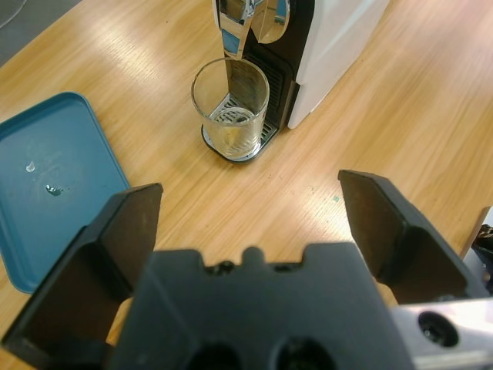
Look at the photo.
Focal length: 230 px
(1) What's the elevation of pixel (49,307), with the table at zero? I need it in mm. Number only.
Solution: 232
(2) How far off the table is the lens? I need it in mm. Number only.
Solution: 294
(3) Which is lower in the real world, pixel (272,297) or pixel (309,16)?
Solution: pixel (309,16)
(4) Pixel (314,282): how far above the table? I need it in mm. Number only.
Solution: 242
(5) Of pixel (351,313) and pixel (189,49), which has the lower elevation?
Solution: pixel (189,49)
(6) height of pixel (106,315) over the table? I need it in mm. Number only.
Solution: 209
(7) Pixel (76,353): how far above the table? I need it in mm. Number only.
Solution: 233
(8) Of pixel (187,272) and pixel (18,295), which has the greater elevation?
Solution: pixel (187,272)
